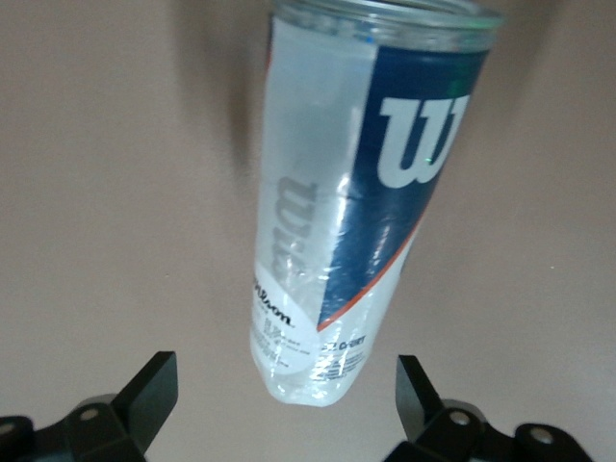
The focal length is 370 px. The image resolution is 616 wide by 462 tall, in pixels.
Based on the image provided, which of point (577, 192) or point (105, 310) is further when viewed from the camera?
point (105, 310)

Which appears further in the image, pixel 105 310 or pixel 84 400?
pixel 84 400

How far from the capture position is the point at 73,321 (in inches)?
11.66

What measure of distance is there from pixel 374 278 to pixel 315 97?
7.6 cm

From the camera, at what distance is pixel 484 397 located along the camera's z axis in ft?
1.115

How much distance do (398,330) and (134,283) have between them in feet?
0.652

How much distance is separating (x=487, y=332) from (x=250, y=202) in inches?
8.03

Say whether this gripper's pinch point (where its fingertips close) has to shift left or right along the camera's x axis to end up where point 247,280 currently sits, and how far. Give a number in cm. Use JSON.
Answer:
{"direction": "left", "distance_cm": 3.3}

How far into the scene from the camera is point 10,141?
20.1 cm

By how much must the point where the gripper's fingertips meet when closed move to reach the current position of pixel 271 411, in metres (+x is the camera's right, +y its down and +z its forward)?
(-0.029, 0.114, 0.208)

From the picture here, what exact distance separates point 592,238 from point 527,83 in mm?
114

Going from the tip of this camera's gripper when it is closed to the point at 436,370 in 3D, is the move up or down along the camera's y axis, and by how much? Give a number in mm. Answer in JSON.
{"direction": "down", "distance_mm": 53}

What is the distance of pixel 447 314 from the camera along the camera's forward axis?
0.891 ft

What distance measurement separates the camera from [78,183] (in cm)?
21.6

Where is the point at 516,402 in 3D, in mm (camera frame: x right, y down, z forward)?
(191, 156, 343)

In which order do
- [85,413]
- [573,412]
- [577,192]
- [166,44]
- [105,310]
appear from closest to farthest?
[85,413]
[166,44]
[577,192]
[105,310]
[573,412]

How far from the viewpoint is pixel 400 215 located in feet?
0.447

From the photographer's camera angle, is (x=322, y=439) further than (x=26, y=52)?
Yes

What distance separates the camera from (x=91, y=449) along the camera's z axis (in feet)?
0.281

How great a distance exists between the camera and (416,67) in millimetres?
103

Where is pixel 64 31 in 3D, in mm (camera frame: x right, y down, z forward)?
(-111, -92, 166)

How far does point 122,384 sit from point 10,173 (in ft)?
0.740

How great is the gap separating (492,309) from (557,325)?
0.181 feet

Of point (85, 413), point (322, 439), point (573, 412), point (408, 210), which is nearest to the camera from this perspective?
point (85, 413)

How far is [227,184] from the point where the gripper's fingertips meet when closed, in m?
0.109

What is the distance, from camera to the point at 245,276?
257mm

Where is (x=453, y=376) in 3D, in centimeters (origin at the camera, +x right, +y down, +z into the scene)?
(12.4, 12.3, 32.1)
